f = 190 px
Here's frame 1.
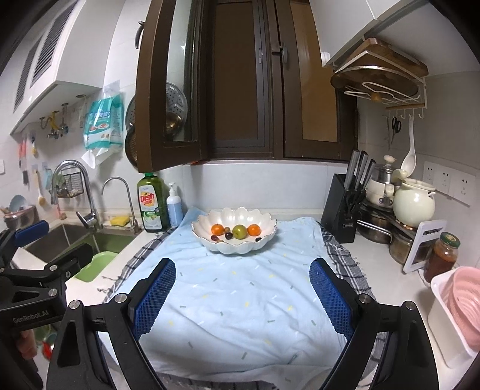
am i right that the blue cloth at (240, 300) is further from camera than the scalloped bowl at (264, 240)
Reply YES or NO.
NO
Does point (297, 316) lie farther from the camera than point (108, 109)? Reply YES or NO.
NO
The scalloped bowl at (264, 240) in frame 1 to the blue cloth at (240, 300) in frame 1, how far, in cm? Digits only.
19.4
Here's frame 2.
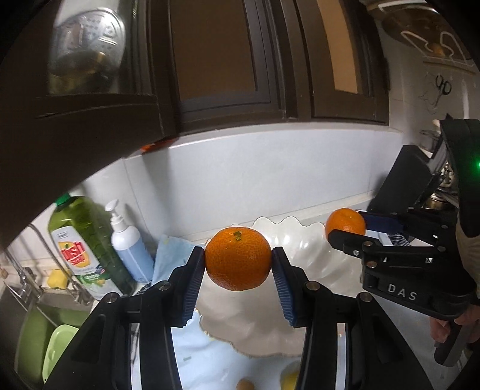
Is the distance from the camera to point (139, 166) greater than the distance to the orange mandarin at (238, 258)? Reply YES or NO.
YES
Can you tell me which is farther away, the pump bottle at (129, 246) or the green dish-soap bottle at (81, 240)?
pump bottle
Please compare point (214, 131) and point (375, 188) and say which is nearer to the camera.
point (214, 131)
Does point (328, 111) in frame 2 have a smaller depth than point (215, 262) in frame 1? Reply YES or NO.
YES
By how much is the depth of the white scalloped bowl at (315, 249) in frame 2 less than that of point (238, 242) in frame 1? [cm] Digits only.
27.2
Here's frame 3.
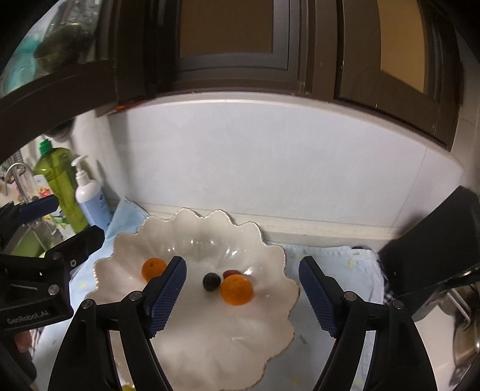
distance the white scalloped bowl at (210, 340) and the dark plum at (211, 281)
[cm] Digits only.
8.7
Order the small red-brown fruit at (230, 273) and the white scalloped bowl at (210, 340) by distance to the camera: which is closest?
white scalloped bowl
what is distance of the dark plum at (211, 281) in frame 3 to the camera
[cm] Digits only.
24.9
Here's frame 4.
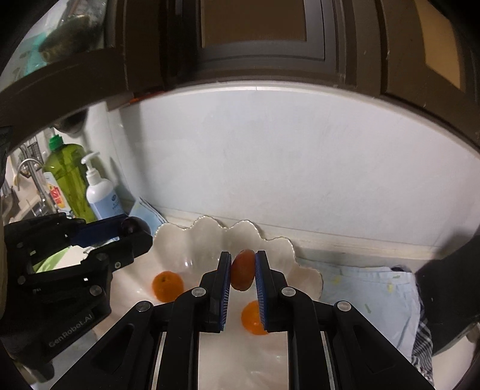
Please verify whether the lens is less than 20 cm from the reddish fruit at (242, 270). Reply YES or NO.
YES
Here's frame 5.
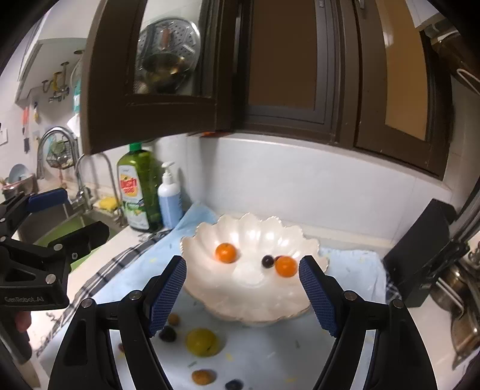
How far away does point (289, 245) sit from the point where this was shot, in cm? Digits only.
40.7
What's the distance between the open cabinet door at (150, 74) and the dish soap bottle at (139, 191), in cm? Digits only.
28.2
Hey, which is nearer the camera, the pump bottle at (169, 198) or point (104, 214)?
pump bottle at (169, 198)
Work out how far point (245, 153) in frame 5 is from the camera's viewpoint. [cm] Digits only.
41.0
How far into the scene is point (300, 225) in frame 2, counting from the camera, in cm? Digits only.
36.5
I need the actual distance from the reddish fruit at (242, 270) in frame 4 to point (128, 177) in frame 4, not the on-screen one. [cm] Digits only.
29.7
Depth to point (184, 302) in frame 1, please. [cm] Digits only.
36.0
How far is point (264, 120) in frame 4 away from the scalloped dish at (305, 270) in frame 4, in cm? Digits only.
17.6
